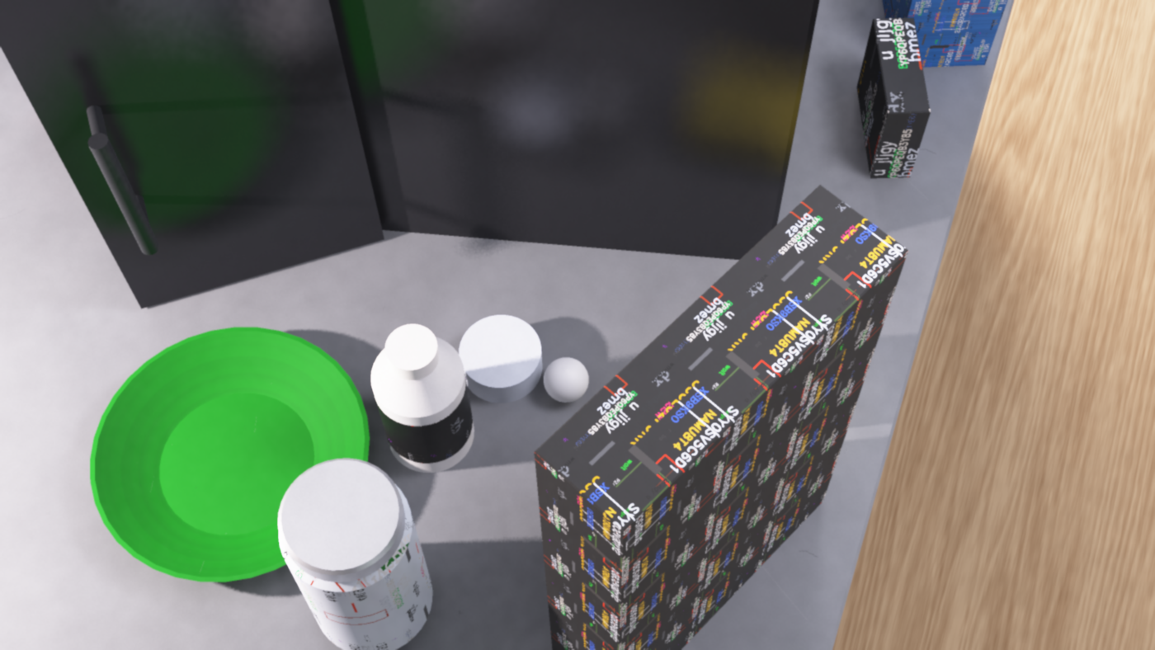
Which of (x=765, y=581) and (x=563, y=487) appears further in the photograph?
(x=765, y=581)

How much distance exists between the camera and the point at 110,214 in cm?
92.6

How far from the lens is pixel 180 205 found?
941 mm

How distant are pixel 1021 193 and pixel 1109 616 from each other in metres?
0.569

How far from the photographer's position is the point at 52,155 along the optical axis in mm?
1087

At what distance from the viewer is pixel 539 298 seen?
1.025 metres

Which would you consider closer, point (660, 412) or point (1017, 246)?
point (660, 412)

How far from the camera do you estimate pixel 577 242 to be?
1.041 m

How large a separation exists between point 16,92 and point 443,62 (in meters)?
0.408

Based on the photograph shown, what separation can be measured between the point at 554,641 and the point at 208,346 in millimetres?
305

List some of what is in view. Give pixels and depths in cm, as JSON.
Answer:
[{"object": "cylinder", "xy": [501, 359], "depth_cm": 97.8}, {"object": "jar", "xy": [355, 554], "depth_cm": 79.0}]

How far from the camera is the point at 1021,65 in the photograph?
2.073m

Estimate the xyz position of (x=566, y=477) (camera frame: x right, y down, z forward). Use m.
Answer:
(-0.005, 0.064, 0.636)

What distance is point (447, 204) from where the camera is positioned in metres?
1.015

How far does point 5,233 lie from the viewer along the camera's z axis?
3.463 ft

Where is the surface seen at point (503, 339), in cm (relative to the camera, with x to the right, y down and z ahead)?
(-4.8, 0.9, 98.4)

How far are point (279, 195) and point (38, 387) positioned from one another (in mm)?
208
